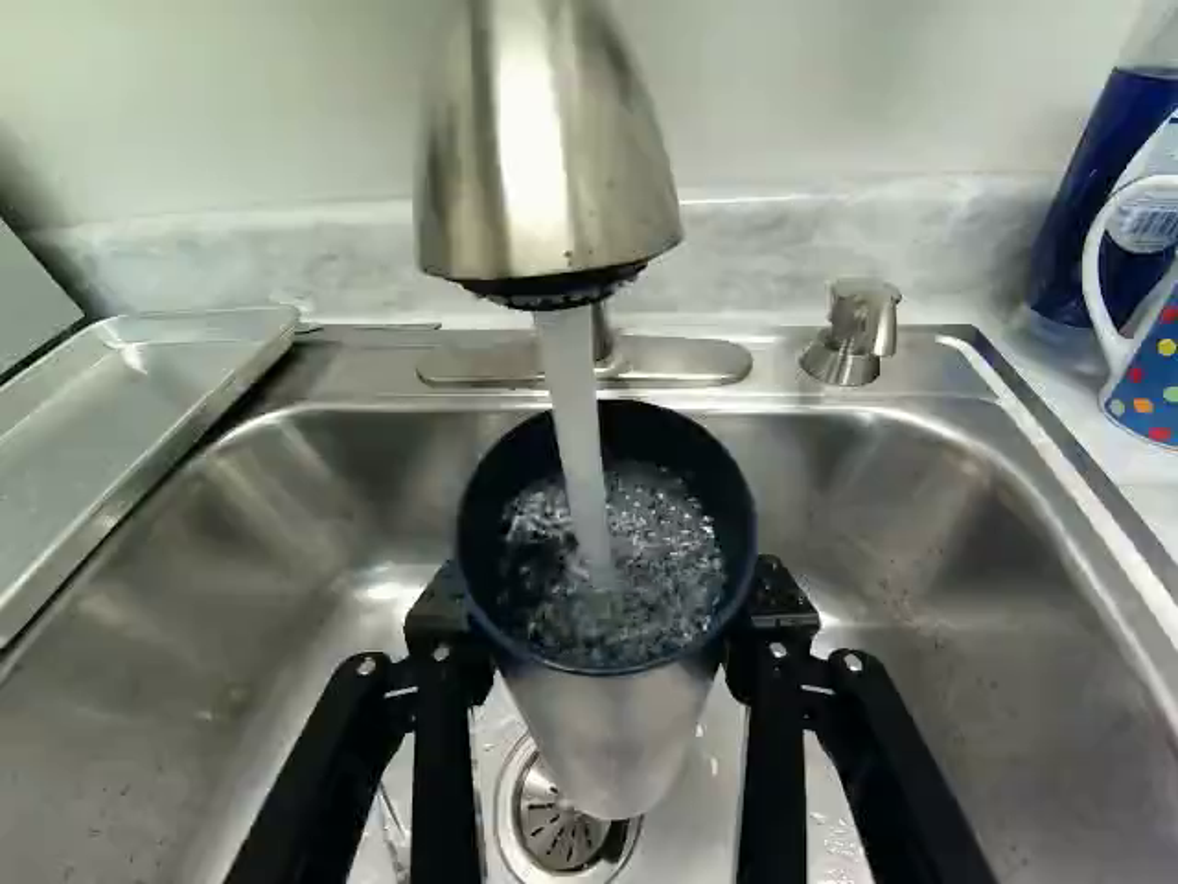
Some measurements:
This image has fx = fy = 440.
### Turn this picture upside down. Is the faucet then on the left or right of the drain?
Left

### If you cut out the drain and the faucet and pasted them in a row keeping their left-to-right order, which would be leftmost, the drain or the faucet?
The drain

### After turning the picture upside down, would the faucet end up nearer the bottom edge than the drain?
Yes

